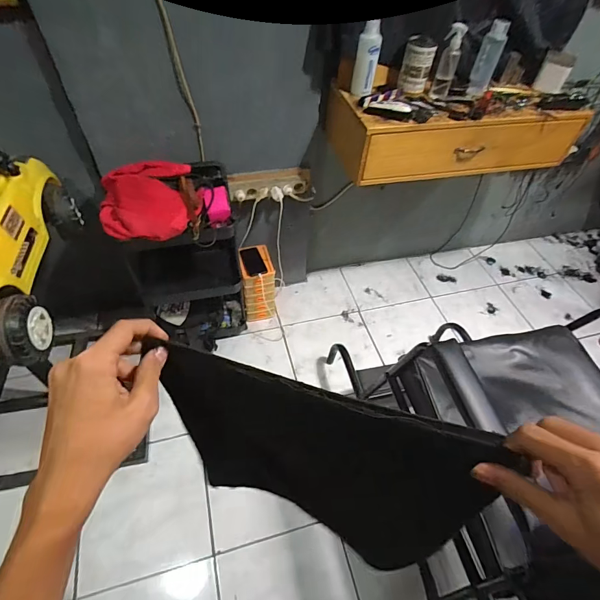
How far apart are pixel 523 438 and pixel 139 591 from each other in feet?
4.052

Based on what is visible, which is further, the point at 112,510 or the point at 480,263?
the point at 480,263

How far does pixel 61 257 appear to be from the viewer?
1458 millimetres

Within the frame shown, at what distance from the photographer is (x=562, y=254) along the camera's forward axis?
2.016 meters

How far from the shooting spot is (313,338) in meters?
1.634

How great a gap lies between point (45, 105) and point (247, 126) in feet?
1.926

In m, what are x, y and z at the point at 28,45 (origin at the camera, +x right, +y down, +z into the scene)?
(-0.684, -0.639, 0.924)

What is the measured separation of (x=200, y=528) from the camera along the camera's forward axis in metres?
1.152

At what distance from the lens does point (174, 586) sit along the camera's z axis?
1057 millimetres

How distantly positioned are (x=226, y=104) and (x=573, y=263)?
6.420 ft

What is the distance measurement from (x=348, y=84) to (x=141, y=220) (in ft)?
2.515

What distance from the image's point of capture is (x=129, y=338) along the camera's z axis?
286 millimetres

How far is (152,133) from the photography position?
111.4cm

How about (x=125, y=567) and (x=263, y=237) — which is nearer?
(x=125, y=567)

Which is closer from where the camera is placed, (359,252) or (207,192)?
(207,192)

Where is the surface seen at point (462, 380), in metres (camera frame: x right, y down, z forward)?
(0.310, 0.154, 0.692)

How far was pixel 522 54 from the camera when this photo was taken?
3.737ft

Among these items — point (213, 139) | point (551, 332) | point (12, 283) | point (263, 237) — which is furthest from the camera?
point (263, 237)

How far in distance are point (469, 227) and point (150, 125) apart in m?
1.571

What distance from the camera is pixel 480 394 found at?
68.1 cm

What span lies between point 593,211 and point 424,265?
110.7 cm

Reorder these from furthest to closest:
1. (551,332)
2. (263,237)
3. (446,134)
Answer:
(263,237) > (446,134) > (551,332)

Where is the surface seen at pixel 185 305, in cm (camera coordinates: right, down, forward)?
(-47.1, 2.2, 150.3)
